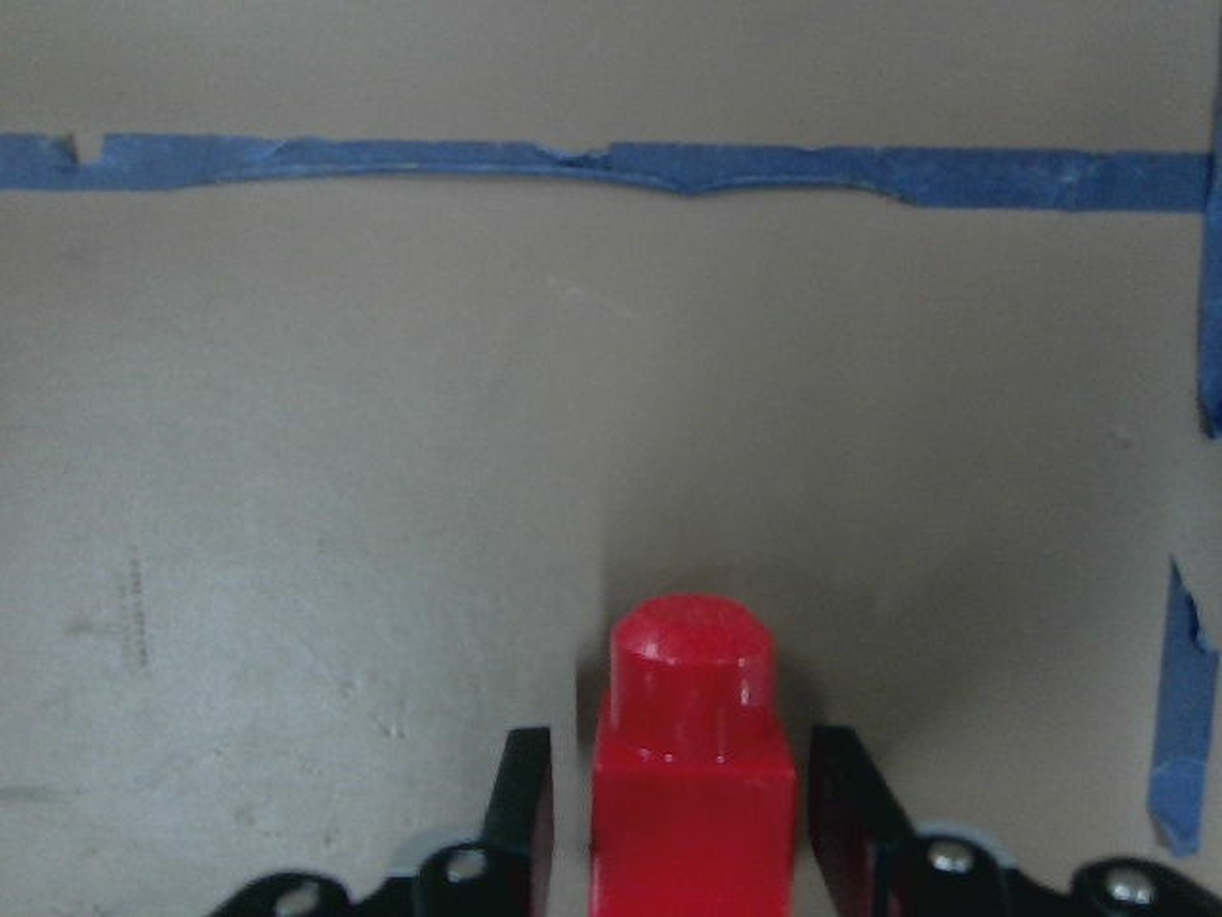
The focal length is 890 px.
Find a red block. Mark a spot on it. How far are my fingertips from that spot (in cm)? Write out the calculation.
Where the fingertips would meet: pixel (680, 778), depth ≈ 16.0 cm
Red block: pixel (694, 763), depth ≈ 13.4 cm
Forward = object depth - fingertip depth = 13.4 - 16.0 = -2.6 cm
Right of the fingertips ≈ 0.0 cm
Down from the fingertips ≈ -1.2 cm
Straight-line distance = √(forward² + right² + down²) = √((-2.6)² + 0.0² + (-1.2)²) = 2.9 cm
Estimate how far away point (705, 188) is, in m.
0.153
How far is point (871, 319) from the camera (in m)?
0.155
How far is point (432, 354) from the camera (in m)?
0.159
